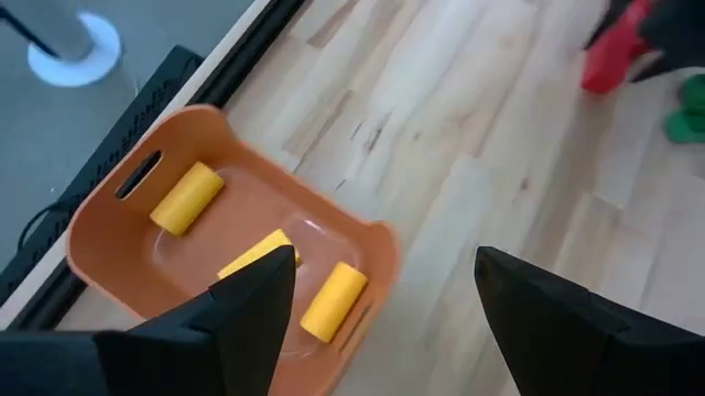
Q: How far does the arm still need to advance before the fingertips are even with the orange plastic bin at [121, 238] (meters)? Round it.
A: 0.15 meters.
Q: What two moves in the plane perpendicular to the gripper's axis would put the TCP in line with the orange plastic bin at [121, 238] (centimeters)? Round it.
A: Left 19 centimeters; down 6 centimeters.
